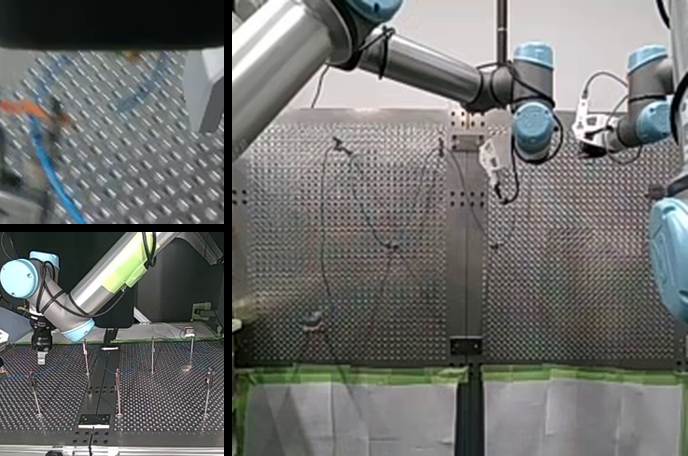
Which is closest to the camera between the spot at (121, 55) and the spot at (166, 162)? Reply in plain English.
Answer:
Comparing the spot at (121, 55) with the spot at (166, 162), the nearer to the camera is the spot at (166, 162).
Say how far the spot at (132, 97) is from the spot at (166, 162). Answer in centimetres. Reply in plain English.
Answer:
The direct distance between the spot at (132, 97) and the spot at (166, 162) works out to 8.4 centimeters.
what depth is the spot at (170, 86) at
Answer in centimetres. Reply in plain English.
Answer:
The range from the camera to the spot at (170, 86) is 52.9 centimeters.
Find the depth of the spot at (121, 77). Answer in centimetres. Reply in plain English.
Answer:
The spot at (121, 77) has a depth from the camera of 52.8 centimeters.
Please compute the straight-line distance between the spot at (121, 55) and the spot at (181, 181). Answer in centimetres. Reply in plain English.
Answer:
Measured point to point, the spot at (121, 55) and the spot at (181, 181) are 17.2 centimeters apart.
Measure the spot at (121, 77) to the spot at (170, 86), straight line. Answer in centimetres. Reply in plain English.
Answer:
A straight line from the spot at (121, 77) to the spot at (170, 86) would be 4.7 centimeters long.
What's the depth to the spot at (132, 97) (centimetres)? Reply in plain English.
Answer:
Along the camera's viewing axis, the spot at (132, 97) is 50.5 centimeters out.
